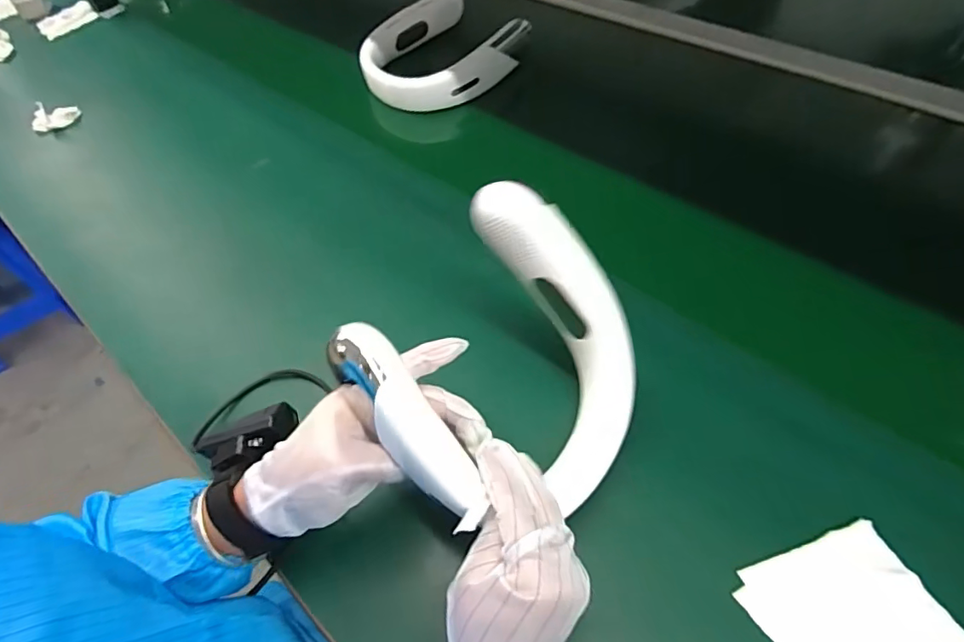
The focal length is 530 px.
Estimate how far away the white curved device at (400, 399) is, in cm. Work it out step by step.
Endpoints: (517, 182), (455, 531)
Actual size ≈ 23.4 cm
Size in pixels = √((517 - 455)² + (531 - 182)²) = 354 px
Distance from the camera = focal length · actual size / size in pixels = 530 · 23.4 / 354 = 35.0 cm
